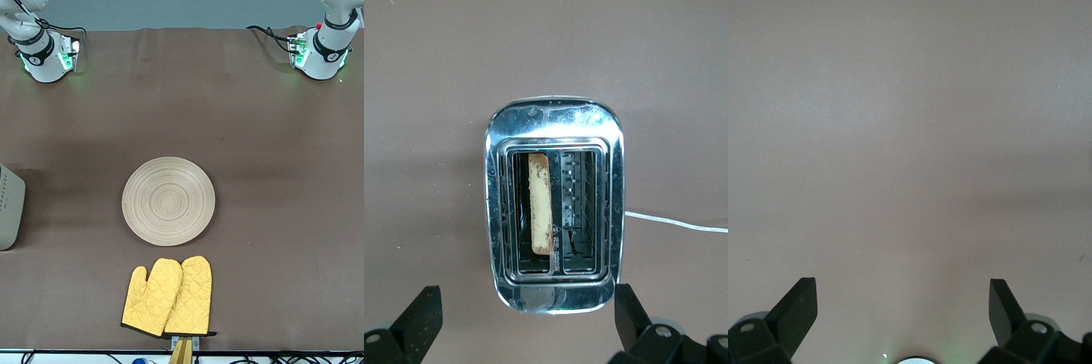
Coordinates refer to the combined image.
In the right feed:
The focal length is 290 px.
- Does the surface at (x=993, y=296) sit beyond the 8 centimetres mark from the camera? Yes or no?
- Yes
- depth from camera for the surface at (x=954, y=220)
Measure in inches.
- 25.3 inches
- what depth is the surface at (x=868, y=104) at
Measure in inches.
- 24.0 inches
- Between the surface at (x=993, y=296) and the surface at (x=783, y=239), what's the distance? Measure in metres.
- 0.637 metres
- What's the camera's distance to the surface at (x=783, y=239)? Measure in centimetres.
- 68.0 centimetres
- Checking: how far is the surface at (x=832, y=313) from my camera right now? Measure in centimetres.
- 70.7 centimetres
